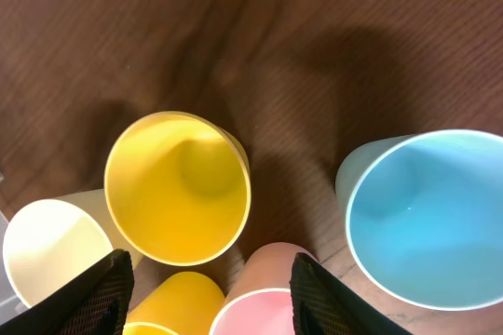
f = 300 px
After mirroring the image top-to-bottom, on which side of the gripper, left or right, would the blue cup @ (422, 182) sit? Right
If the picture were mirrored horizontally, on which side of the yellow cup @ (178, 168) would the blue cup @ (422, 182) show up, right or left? Left
